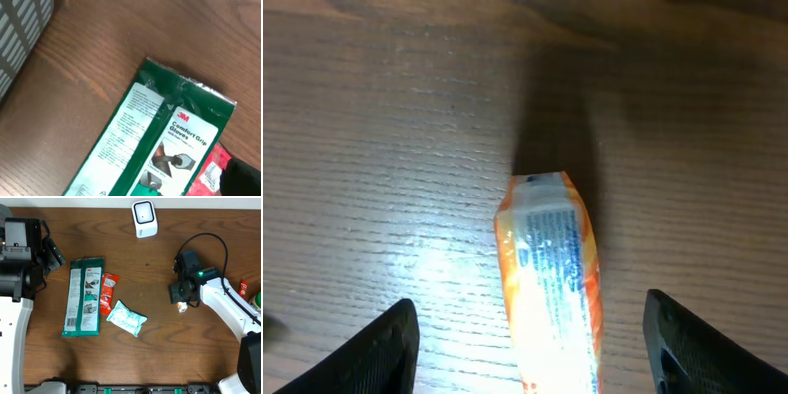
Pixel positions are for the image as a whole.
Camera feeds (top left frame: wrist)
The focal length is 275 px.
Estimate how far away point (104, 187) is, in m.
0.360
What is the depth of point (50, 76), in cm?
40.9
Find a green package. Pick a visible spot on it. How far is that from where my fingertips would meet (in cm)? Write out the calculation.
Where the fingertips would meet: at (101, 173), depth ≈ 9.5 cm
Green package: at (146, 148), depth ≈ 36.1 cm
Forward = object depth - fingertip depth = 36.1 - 9.5 = 26.6 cm
Right of the fingertips ≈ 5.7 cm
Down from the fingertips ≈ 6.1 cm
Straight-line distance = √(forward² + right² + down²) = √(26.6² + 5.7² + 6.1²) = 27.9 cm
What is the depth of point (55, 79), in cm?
40.9
